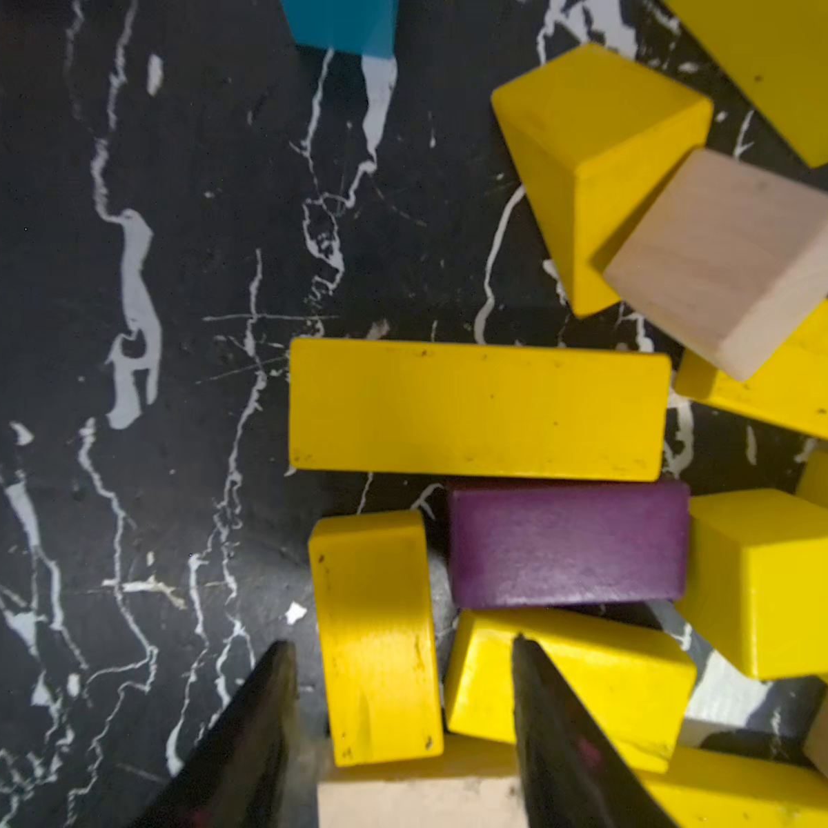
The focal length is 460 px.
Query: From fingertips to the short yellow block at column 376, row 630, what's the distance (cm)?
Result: 2.2 cm, roughly.
